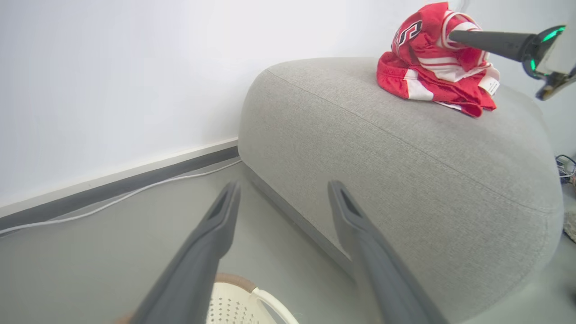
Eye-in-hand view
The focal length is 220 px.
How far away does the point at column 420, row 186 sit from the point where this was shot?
10.7 inches
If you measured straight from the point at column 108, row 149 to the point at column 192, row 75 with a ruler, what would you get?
9.8 inches
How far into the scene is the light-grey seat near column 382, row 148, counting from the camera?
11.7 inches
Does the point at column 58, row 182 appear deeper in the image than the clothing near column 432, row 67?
Yes
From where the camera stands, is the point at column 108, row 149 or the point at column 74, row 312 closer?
The point at column 74, row 312
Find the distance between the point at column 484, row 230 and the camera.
9.3 inches
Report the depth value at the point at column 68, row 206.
18.0 inches
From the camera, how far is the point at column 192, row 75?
19.7 inches
